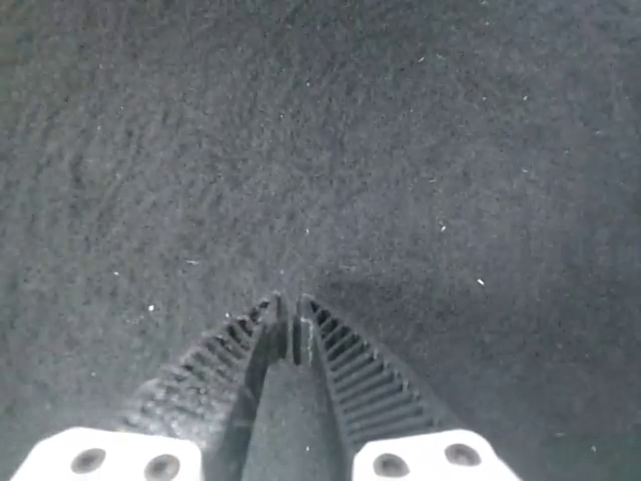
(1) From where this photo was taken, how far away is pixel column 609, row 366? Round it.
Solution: 13 cm
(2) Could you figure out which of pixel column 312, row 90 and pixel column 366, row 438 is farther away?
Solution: pixel column 312, row 90
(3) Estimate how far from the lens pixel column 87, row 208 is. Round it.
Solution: 15 cm
